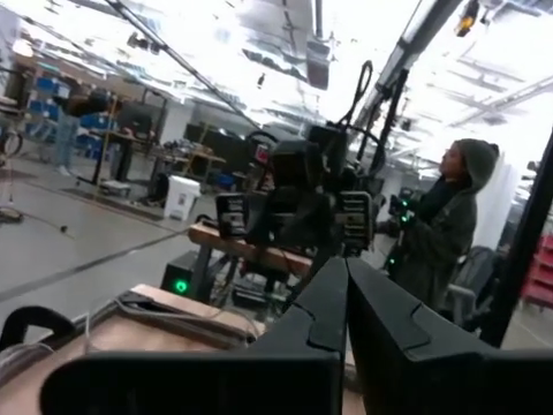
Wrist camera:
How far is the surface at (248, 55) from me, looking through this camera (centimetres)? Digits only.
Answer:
528.5
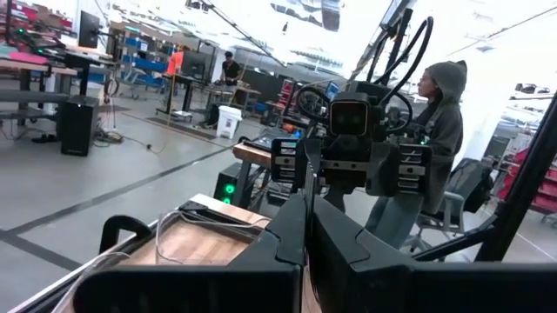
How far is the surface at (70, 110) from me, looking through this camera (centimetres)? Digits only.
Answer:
290.1
